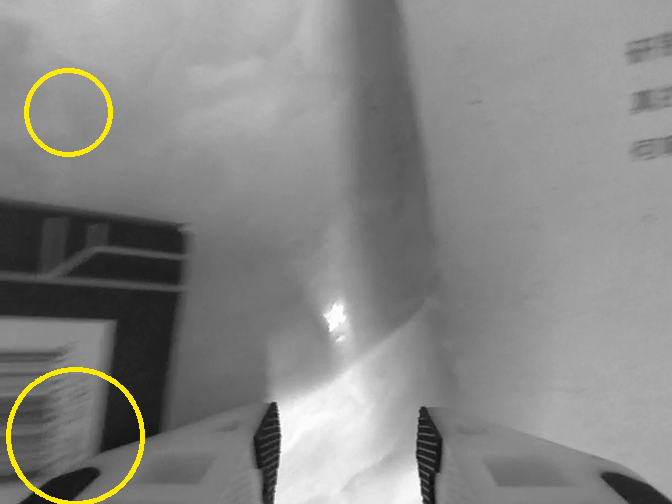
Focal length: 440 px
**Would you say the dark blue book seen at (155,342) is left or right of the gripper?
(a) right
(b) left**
(b)

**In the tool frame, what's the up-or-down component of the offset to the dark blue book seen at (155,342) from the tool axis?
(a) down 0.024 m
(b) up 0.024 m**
(b)

